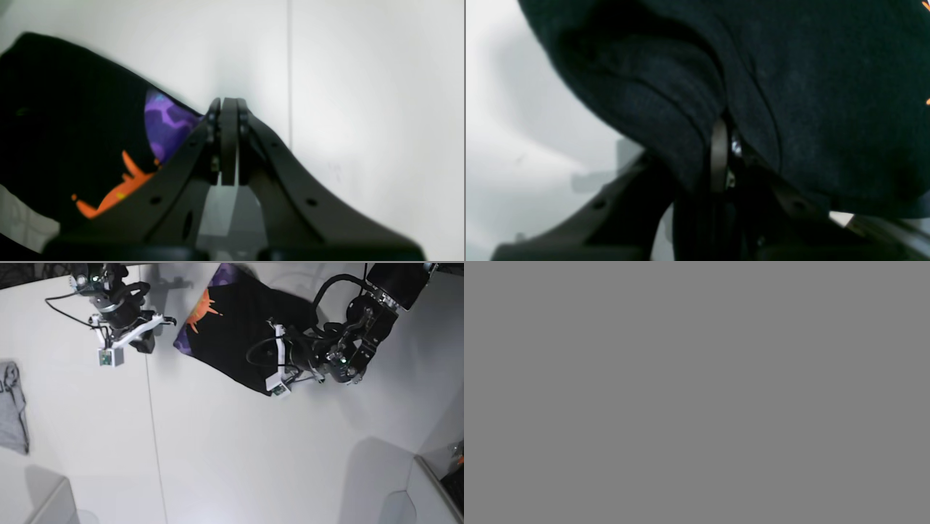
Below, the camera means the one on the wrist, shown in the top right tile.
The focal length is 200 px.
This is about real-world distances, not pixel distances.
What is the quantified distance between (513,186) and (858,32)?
0.788 feet

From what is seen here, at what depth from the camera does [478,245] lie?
11.8 cm

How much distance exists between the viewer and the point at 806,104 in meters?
0.129

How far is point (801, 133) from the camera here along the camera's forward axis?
13.0 cm

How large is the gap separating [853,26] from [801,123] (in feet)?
0.246

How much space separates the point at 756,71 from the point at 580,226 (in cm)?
11.0

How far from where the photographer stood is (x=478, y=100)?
102 millimetres

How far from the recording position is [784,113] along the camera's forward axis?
4.94 inches

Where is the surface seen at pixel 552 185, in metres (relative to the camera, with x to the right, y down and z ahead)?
(-0.093, 0.033, 0.121)

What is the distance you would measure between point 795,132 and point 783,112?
0.016 m

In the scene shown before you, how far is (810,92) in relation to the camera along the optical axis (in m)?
0.129

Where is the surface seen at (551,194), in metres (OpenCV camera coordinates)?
(-0.094, 0.039, 0.122)

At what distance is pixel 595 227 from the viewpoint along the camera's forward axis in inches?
1.99

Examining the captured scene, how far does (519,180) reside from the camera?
0.116m

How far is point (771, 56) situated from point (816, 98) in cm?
4.4

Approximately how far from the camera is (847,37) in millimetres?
129

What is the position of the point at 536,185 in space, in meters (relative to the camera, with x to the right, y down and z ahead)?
(-0.101, 0.032, 0.119)
